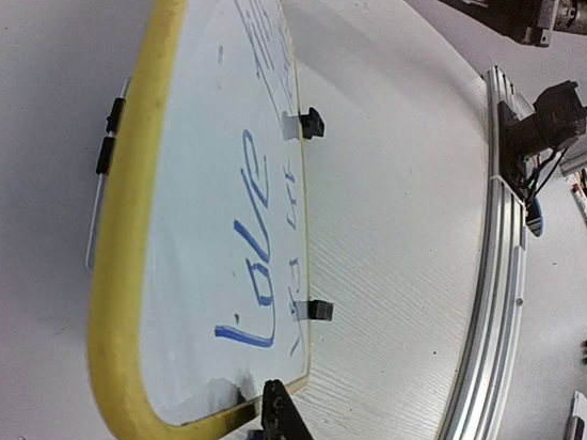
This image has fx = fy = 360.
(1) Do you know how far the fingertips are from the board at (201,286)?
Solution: 0.043 m
